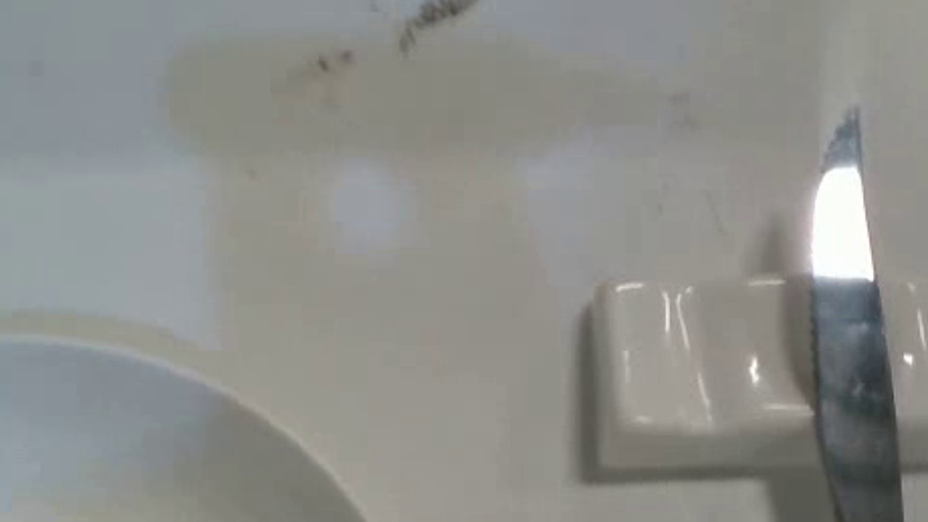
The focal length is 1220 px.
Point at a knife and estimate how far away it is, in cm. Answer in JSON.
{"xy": [850, 349], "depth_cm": 25.4}
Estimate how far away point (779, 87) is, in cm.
30.2
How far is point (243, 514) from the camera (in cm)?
24.0
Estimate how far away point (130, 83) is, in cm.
28.7
